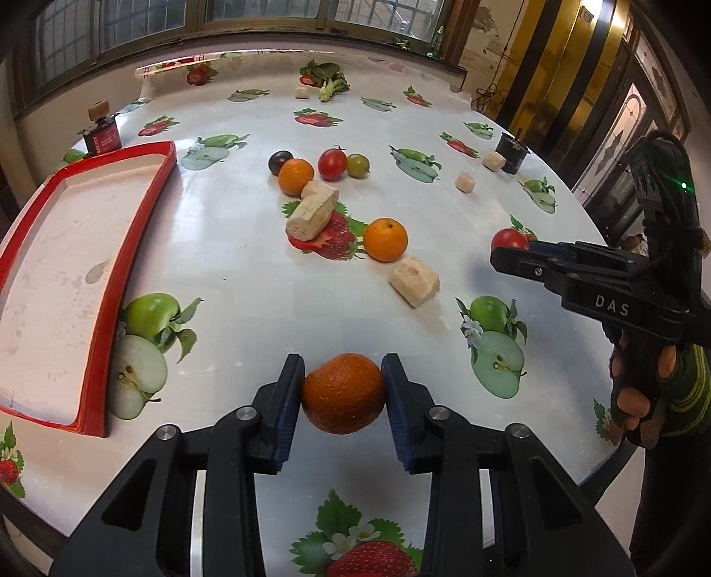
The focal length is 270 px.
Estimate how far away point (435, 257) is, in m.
0.234
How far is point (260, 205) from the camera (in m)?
0.232
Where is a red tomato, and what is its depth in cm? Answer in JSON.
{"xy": [332, 164], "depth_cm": 25.1}
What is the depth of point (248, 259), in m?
0.196
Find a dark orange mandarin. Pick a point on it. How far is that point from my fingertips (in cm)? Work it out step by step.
Where the fingertips would meet: pixel (341, 362), depth: about 13.1 cm
Dark orange mandarin: pixel (342, 393), depth: about 9.9 cm
Forward = object depth - fingertip depth = 9.9 - 13.1 = -3.2 cm
Right of the fingertips: about 0.1 cm
Down from the fingertips: about 0.4 cm
Straight-line distance = sqrt(forward^2 + right^2 + down^2) = sqrt((-3.2)^2 + 0.1^2 + 0.4^2) = 3.2 cm
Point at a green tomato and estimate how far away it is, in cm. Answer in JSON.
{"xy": [358, 165], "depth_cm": 26.6}
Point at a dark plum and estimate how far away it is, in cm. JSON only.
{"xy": [279, 160], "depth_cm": 24.7}
